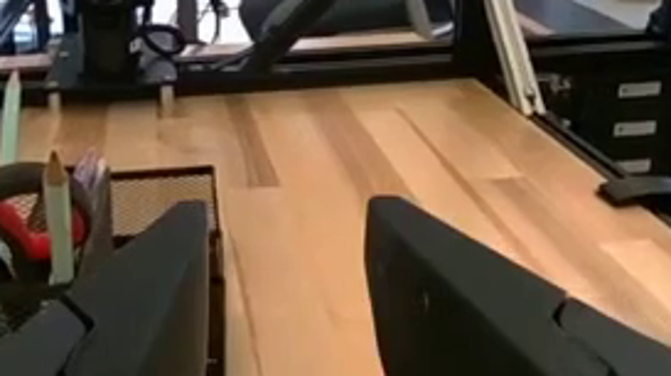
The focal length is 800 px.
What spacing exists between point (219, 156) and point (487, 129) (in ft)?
0.762

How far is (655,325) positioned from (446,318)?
0.405m

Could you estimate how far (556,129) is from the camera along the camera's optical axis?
0.704 meters

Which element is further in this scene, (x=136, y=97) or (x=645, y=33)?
(x=645, y=33)

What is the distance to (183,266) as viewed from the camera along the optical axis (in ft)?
0.271

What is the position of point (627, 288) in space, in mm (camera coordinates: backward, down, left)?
(-483, 55, -161)

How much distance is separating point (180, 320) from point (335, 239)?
1.467 feet

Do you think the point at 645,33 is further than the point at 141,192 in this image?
Yes

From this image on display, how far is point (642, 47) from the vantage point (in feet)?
2.858

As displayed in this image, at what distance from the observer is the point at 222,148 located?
660mm

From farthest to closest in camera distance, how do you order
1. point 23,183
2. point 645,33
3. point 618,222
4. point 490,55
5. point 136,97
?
point 645,33 → point 490,55 → point 136,97 → point 618,222 → point 23,183

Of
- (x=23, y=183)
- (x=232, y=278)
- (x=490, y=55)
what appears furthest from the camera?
(x=490, y=55)

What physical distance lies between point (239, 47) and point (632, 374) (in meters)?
0.815

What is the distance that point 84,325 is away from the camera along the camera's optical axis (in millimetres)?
69

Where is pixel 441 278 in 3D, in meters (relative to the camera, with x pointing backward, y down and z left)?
(-0.083, 0.009, -0.010)

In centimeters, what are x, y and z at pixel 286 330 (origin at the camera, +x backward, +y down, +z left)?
(-43.4, 7.5, 2.8)

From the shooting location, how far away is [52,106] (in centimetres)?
73.9

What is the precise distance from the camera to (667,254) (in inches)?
20.46

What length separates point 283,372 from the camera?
0.403 meters

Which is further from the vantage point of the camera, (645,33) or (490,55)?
(645,33)

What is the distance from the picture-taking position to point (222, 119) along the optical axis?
2.367 ft

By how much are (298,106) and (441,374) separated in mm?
677
